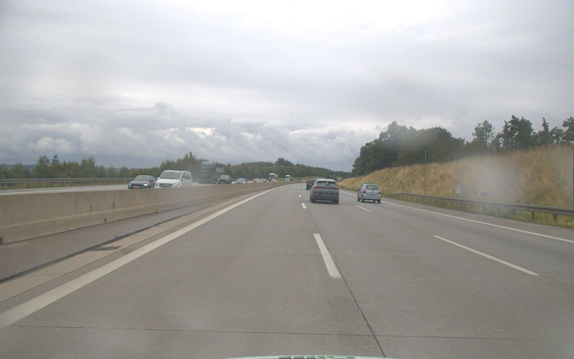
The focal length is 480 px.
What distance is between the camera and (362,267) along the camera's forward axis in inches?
333

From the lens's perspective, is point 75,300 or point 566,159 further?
point 566,159

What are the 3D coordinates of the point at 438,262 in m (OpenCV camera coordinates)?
(2.82, 1.57, 9.32)

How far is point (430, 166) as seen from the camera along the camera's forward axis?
2776 inches

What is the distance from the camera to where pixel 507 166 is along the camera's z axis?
40.6 meters

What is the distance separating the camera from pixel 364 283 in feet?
23.6

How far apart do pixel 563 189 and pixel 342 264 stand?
24.6m

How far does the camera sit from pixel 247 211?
2137 cm

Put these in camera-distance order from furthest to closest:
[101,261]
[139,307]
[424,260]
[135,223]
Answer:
[135,223], [424,260], [101,261], [139,307]

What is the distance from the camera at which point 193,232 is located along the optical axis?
13022mm

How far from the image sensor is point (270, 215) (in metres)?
19.6

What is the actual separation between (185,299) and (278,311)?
49.1 inches

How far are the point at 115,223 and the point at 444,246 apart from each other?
980 centimetres

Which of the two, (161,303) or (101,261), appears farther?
(101,261)

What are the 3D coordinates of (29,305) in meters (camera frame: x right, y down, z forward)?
(-3.05, 1.43, 5.61)

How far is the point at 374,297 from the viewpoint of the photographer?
6.40 meters

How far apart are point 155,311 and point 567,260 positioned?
28.2 ft

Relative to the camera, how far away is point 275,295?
637cm

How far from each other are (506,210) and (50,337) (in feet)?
89.8

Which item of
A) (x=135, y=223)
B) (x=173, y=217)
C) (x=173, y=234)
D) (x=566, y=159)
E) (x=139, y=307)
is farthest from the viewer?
(x=566, y=159)

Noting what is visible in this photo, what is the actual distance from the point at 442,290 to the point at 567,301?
158 centimetres

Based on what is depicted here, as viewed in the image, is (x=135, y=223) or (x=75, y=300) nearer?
(x=75, y=300)

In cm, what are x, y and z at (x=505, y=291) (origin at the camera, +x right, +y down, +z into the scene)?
(307, 157, 692)
